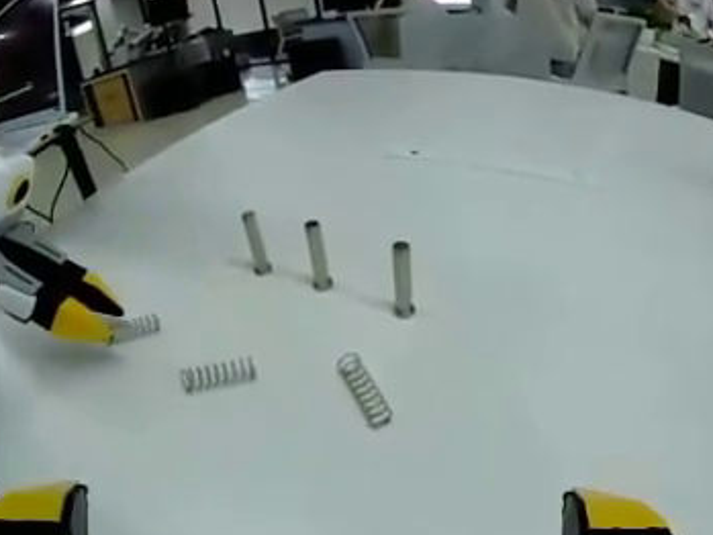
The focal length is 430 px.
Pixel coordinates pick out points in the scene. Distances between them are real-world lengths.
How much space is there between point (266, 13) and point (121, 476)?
6200 millimetres

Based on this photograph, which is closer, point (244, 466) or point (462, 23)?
point (244, 466)

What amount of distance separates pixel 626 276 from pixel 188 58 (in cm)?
554.8

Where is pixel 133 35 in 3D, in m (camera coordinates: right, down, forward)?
(-2.798, -3.132, 4.538)

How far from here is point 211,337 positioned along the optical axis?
315 millimetres

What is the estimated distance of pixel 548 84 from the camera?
91.6cm

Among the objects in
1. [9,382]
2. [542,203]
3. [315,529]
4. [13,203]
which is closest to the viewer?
[315,529]

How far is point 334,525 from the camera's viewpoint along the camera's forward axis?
0.627ft

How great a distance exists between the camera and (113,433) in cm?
24.4

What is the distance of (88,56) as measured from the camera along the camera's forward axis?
4.650 metres

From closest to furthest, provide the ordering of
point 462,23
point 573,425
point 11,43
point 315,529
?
point 315,529, point 573,425, point 11,43, point 462,23

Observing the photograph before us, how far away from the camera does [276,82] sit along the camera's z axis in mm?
4846

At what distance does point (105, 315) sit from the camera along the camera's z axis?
310mm

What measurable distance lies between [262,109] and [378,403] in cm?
80.0

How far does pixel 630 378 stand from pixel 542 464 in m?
0.096

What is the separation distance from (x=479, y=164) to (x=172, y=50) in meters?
5.298

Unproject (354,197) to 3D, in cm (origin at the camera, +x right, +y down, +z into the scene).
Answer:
(-0.2, -7.9, 48.0)

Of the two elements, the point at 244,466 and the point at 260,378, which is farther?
the point at 260,378

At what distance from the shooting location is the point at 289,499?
0.672 ft

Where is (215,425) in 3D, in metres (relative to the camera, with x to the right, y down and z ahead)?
(-0.088, 0.099, 0.248)

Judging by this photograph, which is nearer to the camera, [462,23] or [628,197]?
[628,197]

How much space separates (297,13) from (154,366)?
596.9 centimetres

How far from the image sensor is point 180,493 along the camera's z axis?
0.209 metres
